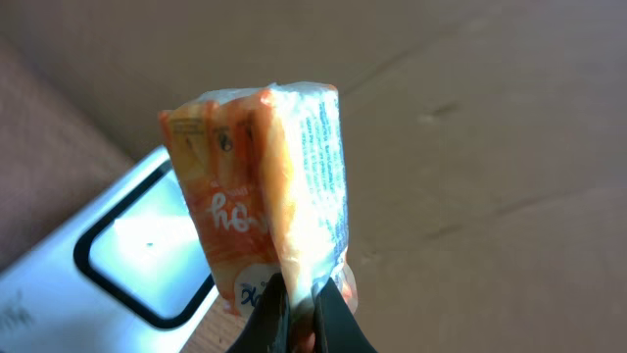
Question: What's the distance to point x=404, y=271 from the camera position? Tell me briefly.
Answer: The distance between the lens and point x=404, y=271 is 11.4 inches.

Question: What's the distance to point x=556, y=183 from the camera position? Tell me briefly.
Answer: The distance between the lens and point x=556, y=183 is 8.6 inches.

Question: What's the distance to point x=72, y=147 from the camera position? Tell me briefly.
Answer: The distance between the lens and point x=72, y=147 is 9.1 inches.

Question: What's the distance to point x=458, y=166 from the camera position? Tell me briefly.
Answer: The distance between the lens and point x=458, y=166 is 8.8 inches.

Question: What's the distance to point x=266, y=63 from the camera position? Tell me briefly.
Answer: The distance between the lens and point x=266, y=63 is 8.2 inches.

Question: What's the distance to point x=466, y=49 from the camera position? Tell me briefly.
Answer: The distance between the lens and point x=466, y=49 is 7.2 inches.

